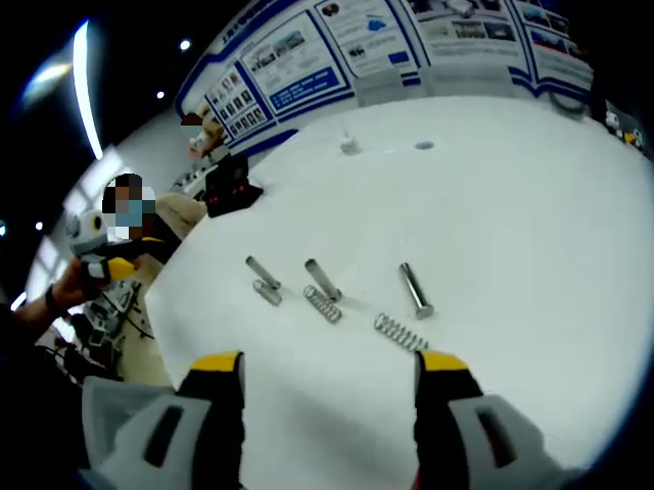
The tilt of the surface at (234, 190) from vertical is 36 deg.
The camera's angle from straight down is 51 deg.
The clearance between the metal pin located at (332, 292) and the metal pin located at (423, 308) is 64 millimetres.
